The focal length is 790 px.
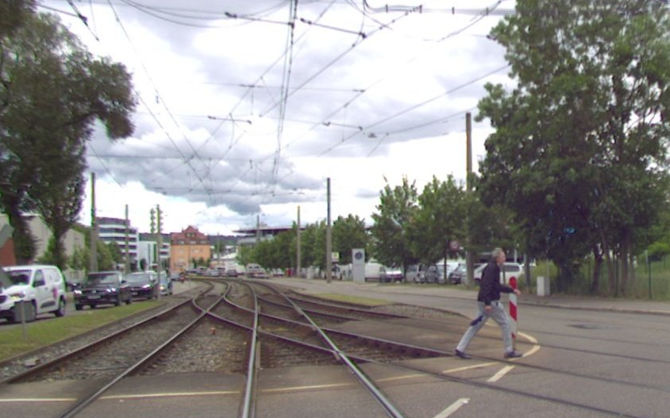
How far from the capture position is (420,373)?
410 inches

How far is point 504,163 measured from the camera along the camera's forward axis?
112ft

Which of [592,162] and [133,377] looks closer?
[133,377]

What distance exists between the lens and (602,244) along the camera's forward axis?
3611cm

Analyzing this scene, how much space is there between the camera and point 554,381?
30.2ft

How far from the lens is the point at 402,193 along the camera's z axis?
71468 mm

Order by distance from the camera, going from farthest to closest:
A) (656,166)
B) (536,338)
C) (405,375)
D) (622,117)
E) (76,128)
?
(76,128) > (656,166) > (622,117) > (536,338) > (405,375)

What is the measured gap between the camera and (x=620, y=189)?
3248 centimetres

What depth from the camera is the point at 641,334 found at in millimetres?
14950

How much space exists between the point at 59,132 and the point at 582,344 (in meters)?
36.8

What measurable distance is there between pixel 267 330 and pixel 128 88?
29828 mm

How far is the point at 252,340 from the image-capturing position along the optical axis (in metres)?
18.4

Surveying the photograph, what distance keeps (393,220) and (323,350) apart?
58.1 m

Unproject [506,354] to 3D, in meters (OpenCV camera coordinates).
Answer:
(2.68, 2.20, 12.01)

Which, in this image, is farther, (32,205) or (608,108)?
(32,205)

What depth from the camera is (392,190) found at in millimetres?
71312

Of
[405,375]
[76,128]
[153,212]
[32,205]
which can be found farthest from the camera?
[76,128]

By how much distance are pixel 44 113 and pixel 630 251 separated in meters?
31.0

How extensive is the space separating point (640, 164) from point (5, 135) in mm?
35854

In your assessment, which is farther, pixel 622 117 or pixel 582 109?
pixel 582 109

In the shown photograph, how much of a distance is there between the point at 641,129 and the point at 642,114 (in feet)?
11.1

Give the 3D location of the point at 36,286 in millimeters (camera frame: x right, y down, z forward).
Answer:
(-9331, 2482, 27584)

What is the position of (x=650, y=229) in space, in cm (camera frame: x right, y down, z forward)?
(1313, 76, 3135)
